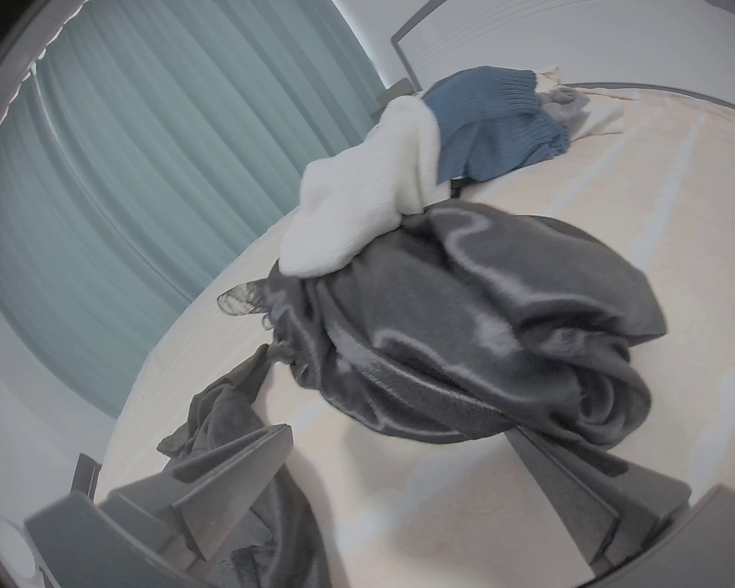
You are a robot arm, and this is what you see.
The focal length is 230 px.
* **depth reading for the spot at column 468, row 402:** 6.4 centimetres
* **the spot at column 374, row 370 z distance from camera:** 9.0 centimetres
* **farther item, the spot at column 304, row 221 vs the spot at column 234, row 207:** The spot at column 234, row 207
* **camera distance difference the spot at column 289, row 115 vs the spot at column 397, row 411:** 96.0 centimetres
